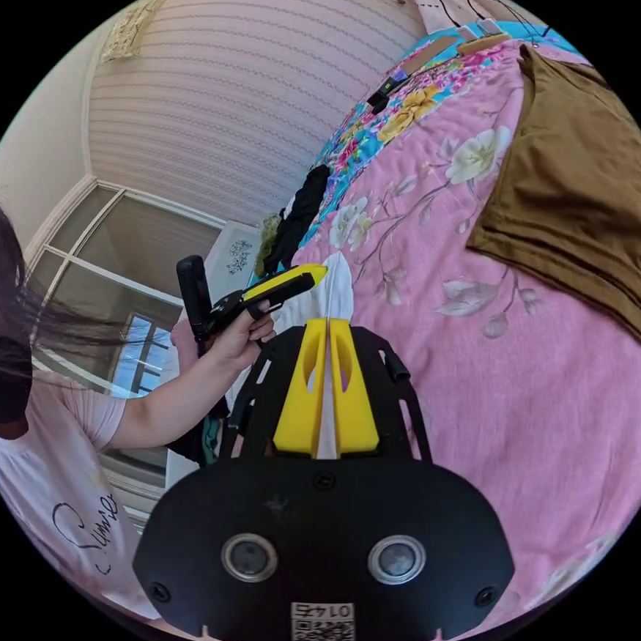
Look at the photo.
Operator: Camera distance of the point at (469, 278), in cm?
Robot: about 13.0 cm
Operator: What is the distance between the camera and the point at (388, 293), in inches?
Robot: about 8.2 in
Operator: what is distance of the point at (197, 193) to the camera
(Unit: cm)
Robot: about 138.4 cm
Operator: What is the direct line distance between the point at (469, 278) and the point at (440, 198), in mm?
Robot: about 97 mm
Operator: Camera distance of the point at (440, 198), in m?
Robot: about 0.164 m
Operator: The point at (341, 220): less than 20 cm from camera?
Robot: no
